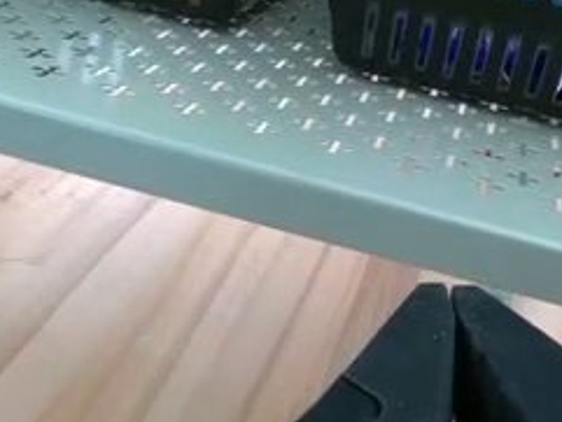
Find which of point (x=129, y=234) and point (x=455, y=40) lies farther from the camera.
point (x=129, y=234)

Find which of point (x=539, y=183) and point (x=374, y=355) lies farther from the camera.
point (x=539, y=183)

Find which of point (x=66, y=320) and point (x=241, y=164) lies farther from the camera.
point (x=66, y=320)

Give me the range from the camera to point (x=427, y=206). (in centimeters)
14.1

Length of the straight line joining point (x=539, y=183) and point (x=455, y=40)? (in centimeters)
4.2

